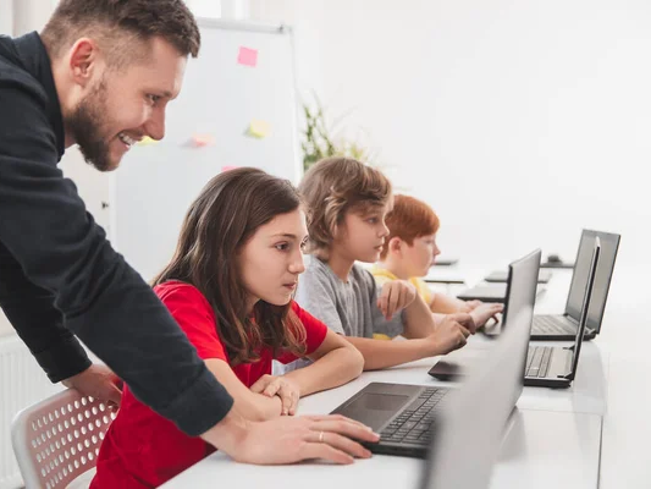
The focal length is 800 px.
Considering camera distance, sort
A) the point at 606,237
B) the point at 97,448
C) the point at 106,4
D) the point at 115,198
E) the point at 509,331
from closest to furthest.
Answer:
the point at 509,331 → the point at 106,4 → the point at 97,448 → the point at 606,237 → the point at 115,198

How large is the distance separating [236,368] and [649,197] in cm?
360

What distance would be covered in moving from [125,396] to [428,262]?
5.57ft

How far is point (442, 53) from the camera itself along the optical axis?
483cm

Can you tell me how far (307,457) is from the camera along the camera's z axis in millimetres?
1103

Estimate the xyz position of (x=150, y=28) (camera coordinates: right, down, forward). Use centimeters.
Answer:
(-23, -29, 106)

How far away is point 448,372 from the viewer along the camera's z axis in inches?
66.9

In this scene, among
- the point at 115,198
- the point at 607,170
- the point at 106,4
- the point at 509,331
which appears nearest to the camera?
the point at 509,331

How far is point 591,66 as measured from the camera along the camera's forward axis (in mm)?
4591

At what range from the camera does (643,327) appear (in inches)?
95.3

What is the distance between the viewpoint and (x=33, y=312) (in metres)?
1.34

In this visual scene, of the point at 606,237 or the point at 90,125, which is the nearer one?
the point at 90,125

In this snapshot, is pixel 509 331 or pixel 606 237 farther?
pixel 606 237

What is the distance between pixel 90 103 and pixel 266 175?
0.55 m

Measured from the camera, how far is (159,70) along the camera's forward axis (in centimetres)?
107

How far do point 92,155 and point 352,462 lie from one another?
565 millimetres

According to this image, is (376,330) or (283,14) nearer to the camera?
(376,330)

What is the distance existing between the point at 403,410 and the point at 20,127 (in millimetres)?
794

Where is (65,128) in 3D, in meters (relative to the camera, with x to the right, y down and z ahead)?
(-0.36, -0.16, 1.09)

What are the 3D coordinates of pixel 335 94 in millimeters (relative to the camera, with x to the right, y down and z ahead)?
(62, -947, 5051)

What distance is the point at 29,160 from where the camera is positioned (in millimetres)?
903

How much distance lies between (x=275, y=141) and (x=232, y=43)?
463mm

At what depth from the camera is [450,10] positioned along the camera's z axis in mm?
4807
